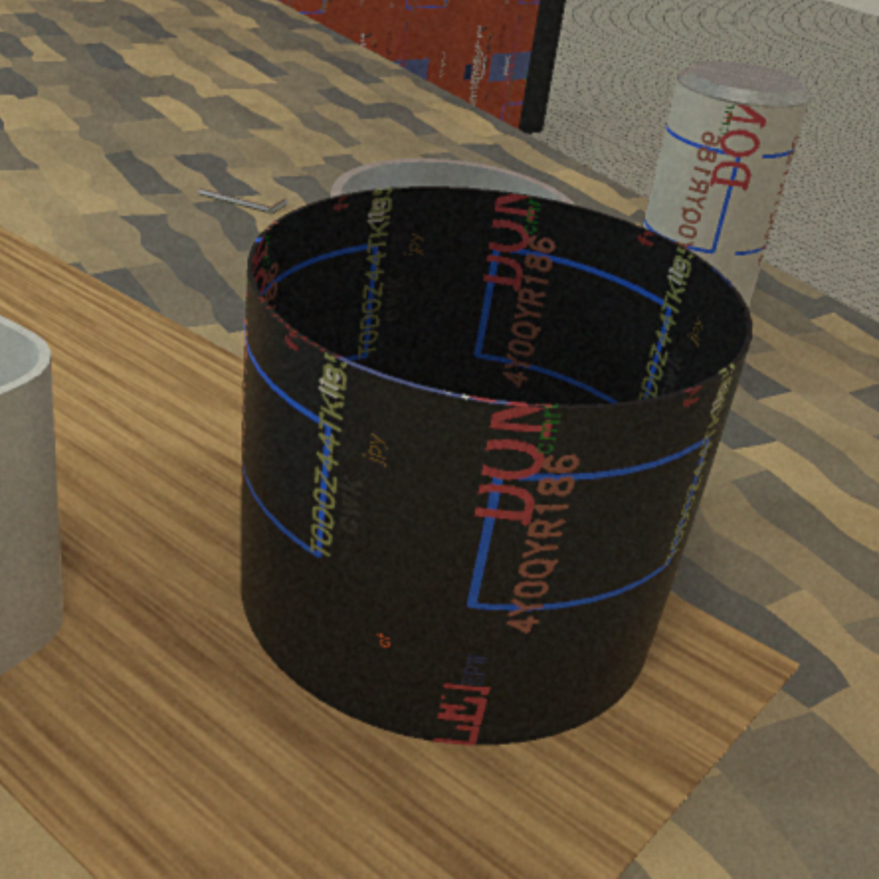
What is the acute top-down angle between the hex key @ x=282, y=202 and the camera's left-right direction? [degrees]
21

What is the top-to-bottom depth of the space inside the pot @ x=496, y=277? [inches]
4.3

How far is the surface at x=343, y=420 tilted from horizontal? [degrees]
89

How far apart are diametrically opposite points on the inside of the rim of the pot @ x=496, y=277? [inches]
5.5

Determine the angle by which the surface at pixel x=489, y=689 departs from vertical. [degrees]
2

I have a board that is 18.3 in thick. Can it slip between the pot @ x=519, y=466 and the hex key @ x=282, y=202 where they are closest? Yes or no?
No.

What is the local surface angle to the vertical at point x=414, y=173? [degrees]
3

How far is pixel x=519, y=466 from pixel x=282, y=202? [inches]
16.5

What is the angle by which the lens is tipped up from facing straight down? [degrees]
58

